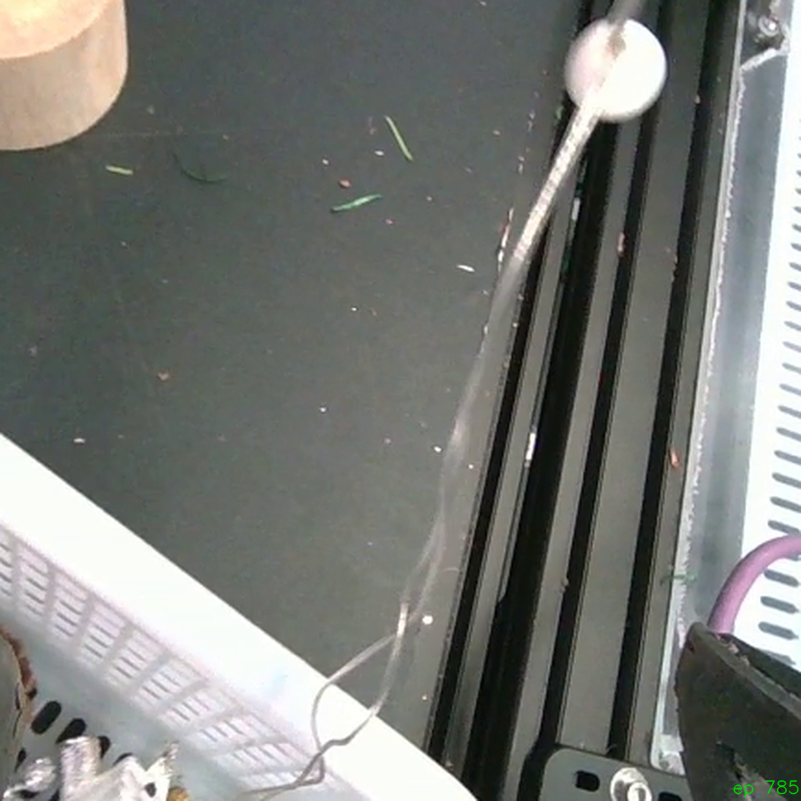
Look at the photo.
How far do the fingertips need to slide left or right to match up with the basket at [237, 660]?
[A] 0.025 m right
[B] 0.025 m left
[B]
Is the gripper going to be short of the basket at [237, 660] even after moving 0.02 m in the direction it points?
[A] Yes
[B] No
[A]
